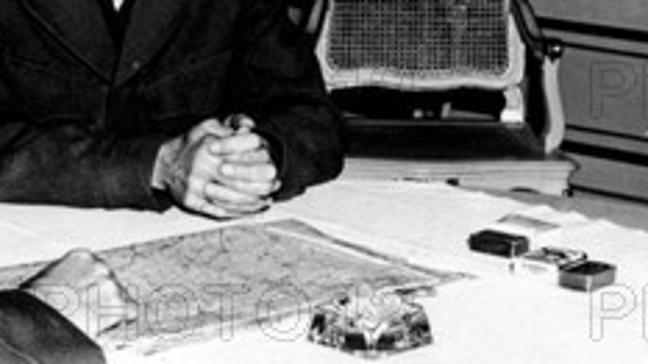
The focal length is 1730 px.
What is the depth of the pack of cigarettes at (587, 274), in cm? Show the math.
Endpoints: (557, 276), (616, 276)
Physical span ~ 7.5 cm
Span in pixels = 616 - 557 = 59 px
Depth = focal length * physical span / span in pixels = 1730 * 7.5 / 59 = 219.9 cm
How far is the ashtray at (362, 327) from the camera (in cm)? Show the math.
Endpoints: (307, 332), (430, 319)
Physical span ~ 13.8 cm
Span in pixels = sqrt((430 - 307)**2 + (332 - 319)**2) = 124 px
Depth = focal length * physical span / span in pixels = 1730 * 13.8 / 124 = 192.5 cm
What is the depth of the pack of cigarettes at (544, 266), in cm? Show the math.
Endpoints: (510, 269), (587, 255)
Physical span ~ 10.3 cm
Span in pixels = sqrt((587 - 510)**2 + (269 - 255)**2) = 78 px
Depth = focal length * physical span / span in pixels = 1730 * 10.3 / 78 = 228.4 cm
